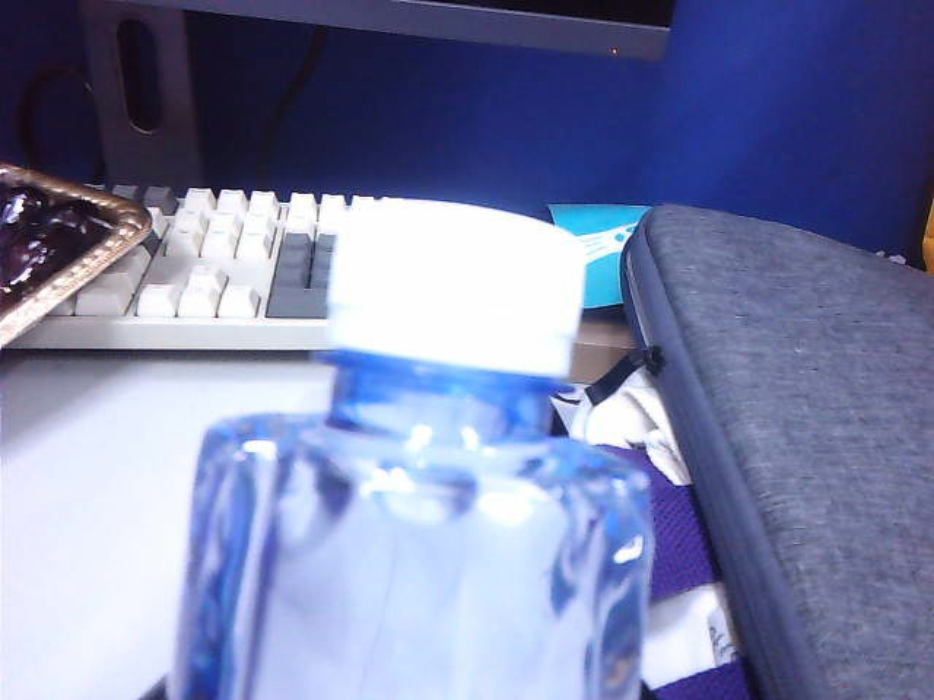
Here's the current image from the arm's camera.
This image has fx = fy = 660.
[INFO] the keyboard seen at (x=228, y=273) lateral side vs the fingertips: Left
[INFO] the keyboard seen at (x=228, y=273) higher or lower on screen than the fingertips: Higher
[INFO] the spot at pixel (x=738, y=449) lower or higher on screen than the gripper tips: Higher
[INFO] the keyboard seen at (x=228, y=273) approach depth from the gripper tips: 28.4 cm
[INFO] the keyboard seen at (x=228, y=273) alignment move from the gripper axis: 13.9 cm left; 8.2 cm down
